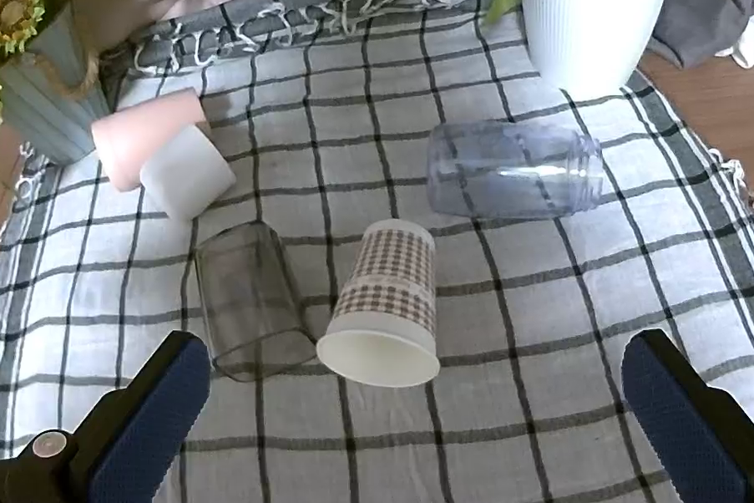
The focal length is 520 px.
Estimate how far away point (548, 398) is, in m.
0.305
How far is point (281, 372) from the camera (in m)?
0.332
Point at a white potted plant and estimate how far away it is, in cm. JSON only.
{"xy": [600, 7], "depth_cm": 38.3}
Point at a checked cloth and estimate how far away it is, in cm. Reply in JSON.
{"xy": [408, 492], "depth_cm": 27.5}
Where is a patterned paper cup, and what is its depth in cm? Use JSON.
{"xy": [385, 302], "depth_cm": 29.0}
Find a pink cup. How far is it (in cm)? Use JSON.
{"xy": [141, 133], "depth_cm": 41.2}
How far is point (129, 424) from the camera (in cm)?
7.2
